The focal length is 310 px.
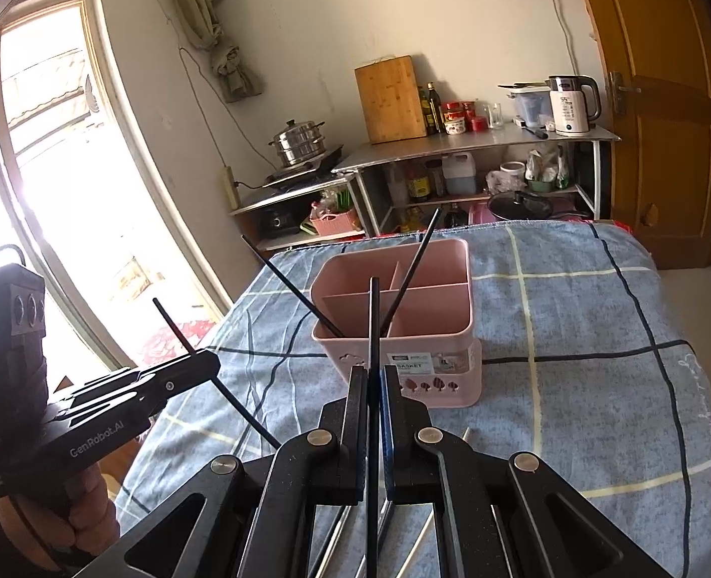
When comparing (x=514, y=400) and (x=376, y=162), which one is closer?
(x=514, y=400)

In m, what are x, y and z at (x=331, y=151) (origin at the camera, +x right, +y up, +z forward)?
(-0.128, 0.695, 1.451)

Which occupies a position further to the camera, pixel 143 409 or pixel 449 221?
pixel 449 221

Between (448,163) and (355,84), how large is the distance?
66.1 cm

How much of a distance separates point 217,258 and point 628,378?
1644 mm

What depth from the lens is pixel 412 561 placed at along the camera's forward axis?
179mm

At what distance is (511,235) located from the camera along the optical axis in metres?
0.486

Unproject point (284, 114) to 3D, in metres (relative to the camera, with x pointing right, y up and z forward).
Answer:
(-0.432, 1.035, 1.588)

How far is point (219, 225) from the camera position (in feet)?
4.883

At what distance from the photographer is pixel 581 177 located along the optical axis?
1.136 meters

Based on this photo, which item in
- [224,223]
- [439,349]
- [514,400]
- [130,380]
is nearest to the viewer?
[130,380]

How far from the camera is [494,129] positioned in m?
1.178

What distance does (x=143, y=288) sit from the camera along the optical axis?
3.474m

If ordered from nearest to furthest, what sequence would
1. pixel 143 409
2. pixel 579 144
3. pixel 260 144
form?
pixel 143 409 → pixel 579 144 → pixel 260 144

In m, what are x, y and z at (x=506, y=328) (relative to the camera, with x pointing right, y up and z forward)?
(0.184, -0.047, 0.343)

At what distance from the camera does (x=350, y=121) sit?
5.011ft

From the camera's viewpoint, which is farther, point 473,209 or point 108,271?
point 108,271

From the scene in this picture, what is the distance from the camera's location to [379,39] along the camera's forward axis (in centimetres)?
119.0

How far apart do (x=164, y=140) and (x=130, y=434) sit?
5.032ft

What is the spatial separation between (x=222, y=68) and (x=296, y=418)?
1.857 meters

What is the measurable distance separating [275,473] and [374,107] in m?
1.658

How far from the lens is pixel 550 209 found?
3.609ft

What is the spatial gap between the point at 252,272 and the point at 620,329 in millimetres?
1720
